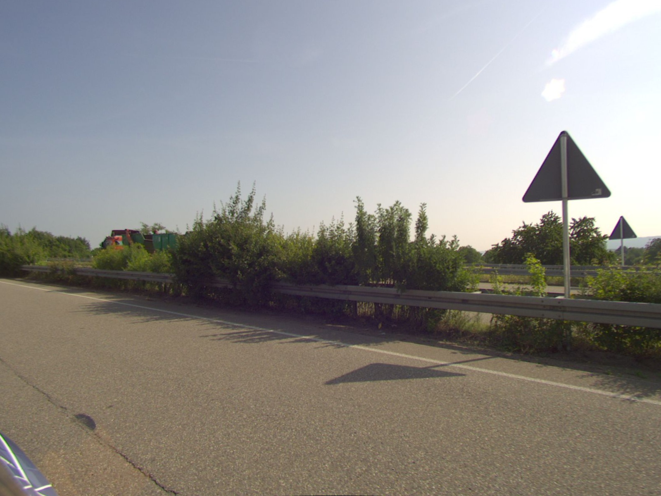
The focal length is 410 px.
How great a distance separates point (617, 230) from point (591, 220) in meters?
38.2

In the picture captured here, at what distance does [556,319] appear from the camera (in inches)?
241

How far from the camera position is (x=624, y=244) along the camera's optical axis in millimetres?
18440

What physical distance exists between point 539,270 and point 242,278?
6673mm

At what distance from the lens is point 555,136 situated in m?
6.14

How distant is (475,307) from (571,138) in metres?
2.88

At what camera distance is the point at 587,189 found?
6019 mm

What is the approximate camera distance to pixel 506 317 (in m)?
6.53

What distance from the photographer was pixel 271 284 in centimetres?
1014

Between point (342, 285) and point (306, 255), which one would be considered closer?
point (342, 285)

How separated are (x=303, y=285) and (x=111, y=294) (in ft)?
34.2

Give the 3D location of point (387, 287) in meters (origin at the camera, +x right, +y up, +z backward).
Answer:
(1.14, -0.77, -8.23)

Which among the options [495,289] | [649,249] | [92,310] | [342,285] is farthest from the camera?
[92,310]

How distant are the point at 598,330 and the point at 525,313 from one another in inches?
41.0

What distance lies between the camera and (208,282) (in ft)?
39.7

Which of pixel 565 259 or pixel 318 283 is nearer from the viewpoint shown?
pixel 565 259

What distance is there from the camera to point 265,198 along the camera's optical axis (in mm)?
12793

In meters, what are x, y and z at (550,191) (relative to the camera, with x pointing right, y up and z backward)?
(3.35, 0.83, -6.23)

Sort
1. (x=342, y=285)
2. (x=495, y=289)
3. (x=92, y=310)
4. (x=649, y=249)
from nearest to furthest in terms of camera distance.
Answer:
1. (x=649, y=249)
2. (x=495, y=289)
3. (x=342, y=285)
4. (x=92, y=310)

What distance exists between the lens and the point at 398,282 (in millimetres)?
7884

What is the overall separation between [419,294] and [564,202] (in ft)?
8.80

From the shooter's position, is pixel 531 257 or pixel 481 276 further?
pixel 481 276

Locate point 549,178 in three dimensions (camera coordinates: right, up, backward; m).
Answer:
(3.38, 1.04, -6.32)
